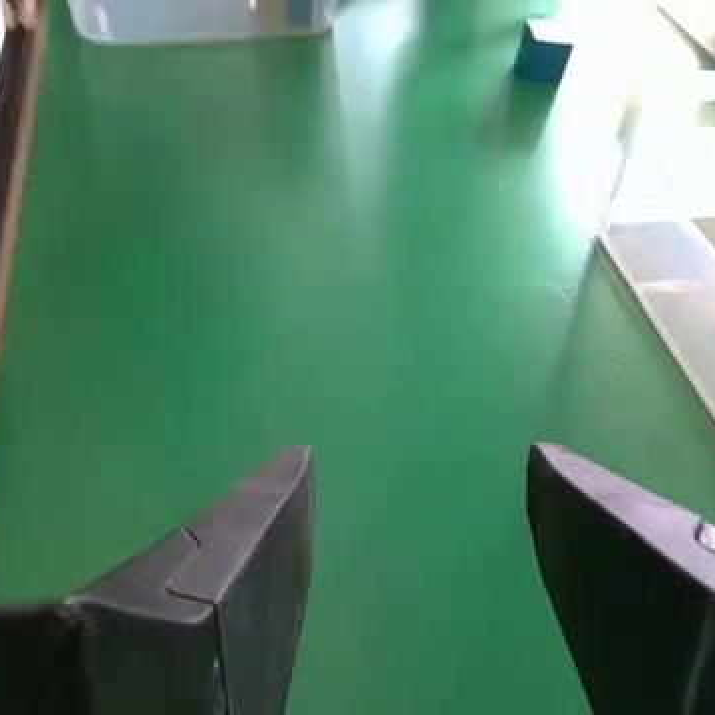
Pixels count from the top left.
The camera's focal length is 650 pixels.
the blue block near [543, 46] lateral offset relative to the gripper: Right: 4 in.
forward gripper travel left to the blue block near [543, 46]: 15 in.
